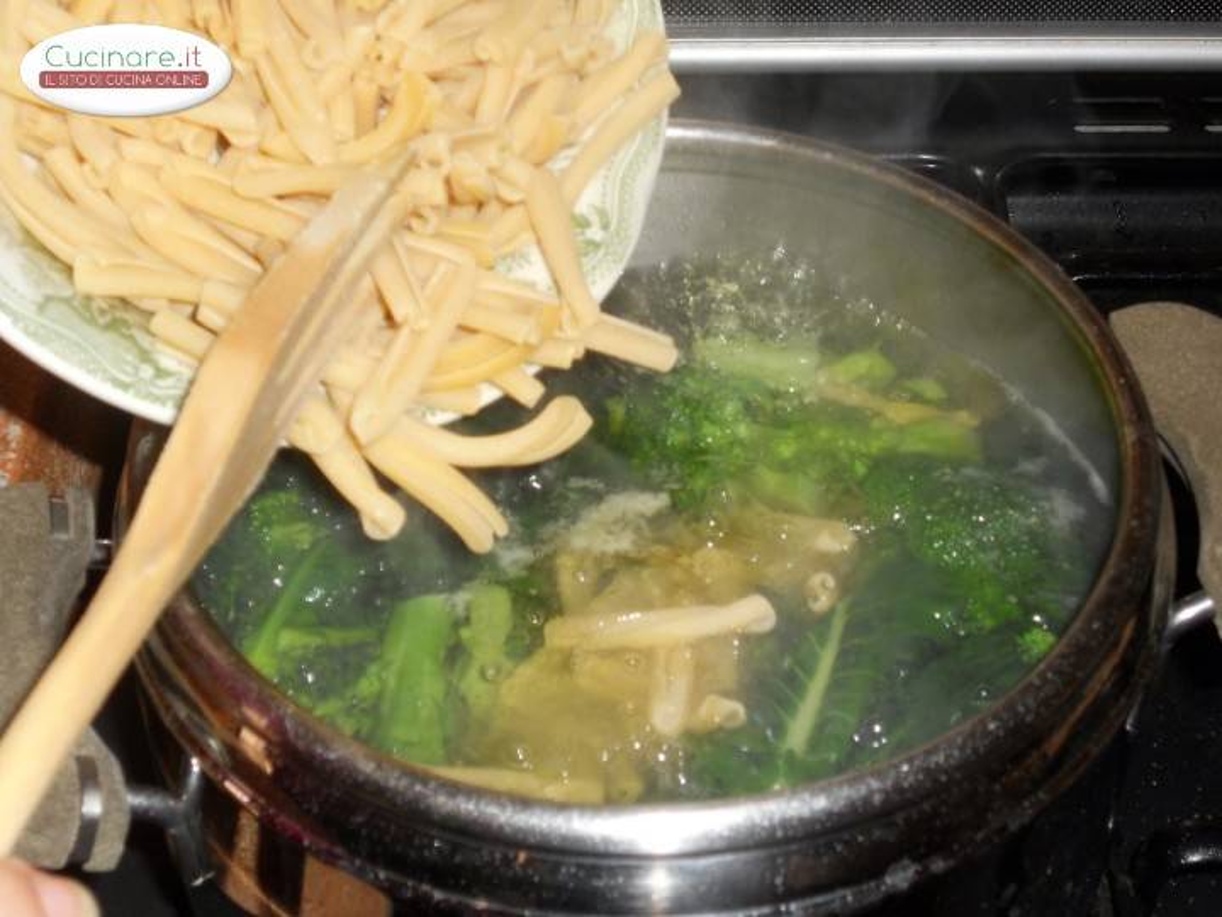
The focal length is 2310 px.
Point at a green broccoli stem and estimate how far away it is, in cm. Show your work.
Location: (416, 681)
Edge pixels: (409, 759), (423, 596)
Apparent span = √((423 - 409)² + (759 - 596)²) = 164 px
Physical span ≈ 3.9 cm
Depth = focal length × physical span / apparent span = 2310 × 3.9 / 164 = 54.9 cm
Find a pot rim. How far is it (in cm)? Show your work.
Location: (830, 793)
Edge pixels: (206, 766), (1156, 440)
Apparent span = √((1156 - 206)² + (766 - 440)²) = 1004 px
Physical span ≈ 20.9 cm
Depth = focal length × physical span / apparent span = 2310 × 20.9 / 1004 = 48.1 cm
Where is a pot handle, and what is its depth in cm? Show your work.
Location: (1185, 421)
Edge pixels: (1168, 303), (1219, 629)
Apparent span = √((1219 - 1168)² + (629 - 303)²) = 330 px
Physical span ≈ 8.4 cm
Depth = focal length × physical span / apparent span = 2310 × 8.4 / 330 = 58.8 cm
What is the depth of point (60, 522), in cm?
54.8
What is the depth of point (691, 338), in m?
0.66
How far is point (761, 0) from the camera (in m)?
0.75
